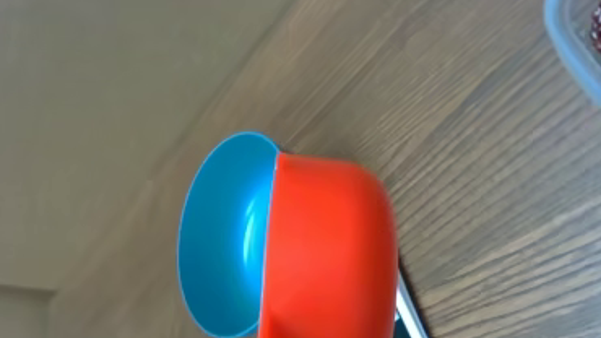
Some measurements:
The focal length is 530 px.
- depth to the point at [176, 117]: 28 inches
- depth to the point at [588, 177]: 13 inches
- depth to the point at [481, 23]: 16 inches
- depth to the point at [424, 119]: 17 inches
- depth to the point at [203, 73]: 26 inches
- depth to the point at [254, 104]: 24 inches
